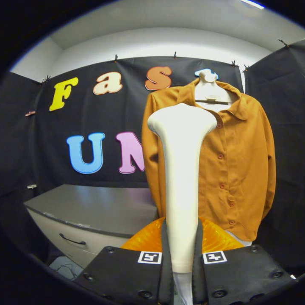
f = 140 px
Operator: Length of the straight line joining the grey cabinet at (96, 211) and the orange button-up shirt at (239, 161)?
Robot: 48.2 cm
Operator: Length of the straight line joining the garment steamer at (181, 169) and the spot at (151, 254)?
Robot: 8.1 cm
Operator: Length of the straight line joining the spot at (146, 214) and the spot at (293, 127)?
Robot: 93.7 cm
Operator: Length of the straight line joining the spot at (195, 202) and the spot at (281, 239)?
Robot: 99.7 cm
Operator: Length of the straight line joining the spot at (142, 211) and the spot at (228, 96)?
Robot: 51.1 cm
